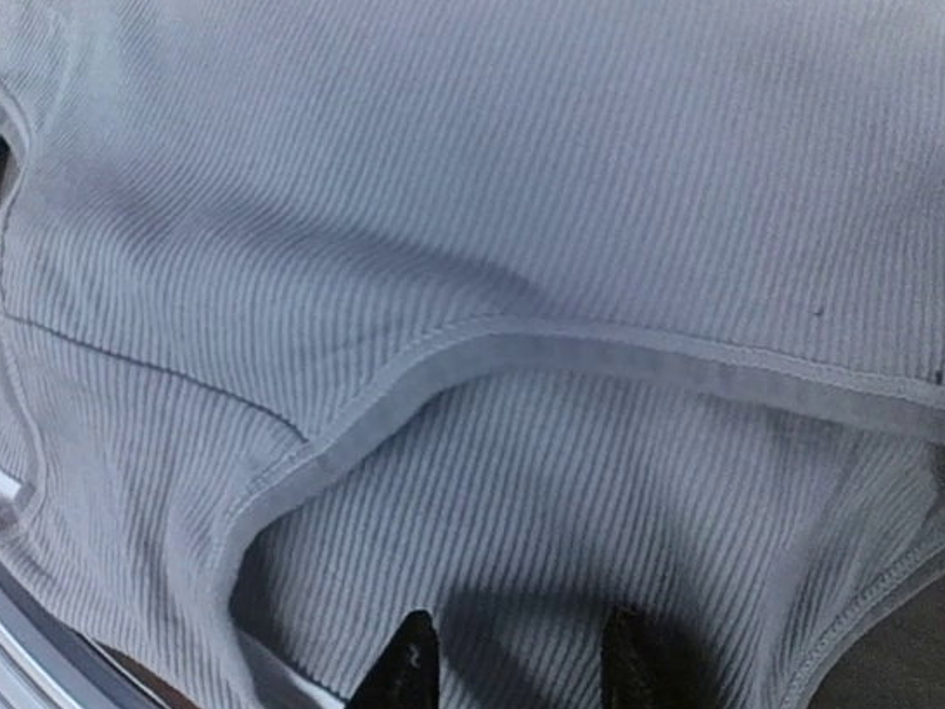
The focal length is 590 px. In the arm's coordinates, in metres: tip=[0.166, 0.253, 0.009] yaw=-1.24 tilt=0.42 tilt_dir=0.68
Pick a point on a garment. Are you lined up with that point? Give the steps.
Garment: pixel (513, 275)
Spot straight below the gripper: (523, 629)
Error right in the picture ≈ -0.001 m
Error up in the picture ≈ 0.062 m
Picture right, in the arm's axes = (cos(yaw), sin(yaw)) = (cos(-1.24), sin(-1.24)) = (0.325, -0.946)
Picture up, in the arm's axes = (-sin(yaw), cos(yaw)) = (0.946, 0.325)
Move = error right * picture right + error up * picture up = -0.001 * (0.325, -0.946) + 0.062 * (0.946, 0.325) = (0.058, 0.021) m
New position = tip + move = (0.166, 0.253) + (0.058, 0.021) = (0.224, 0.274) m
Length of the move = sqrt(0.058^2 + 0.021^2) = 0.062 m
Lined up (within 0.02 m)? 0.062 >= 0.02, so no
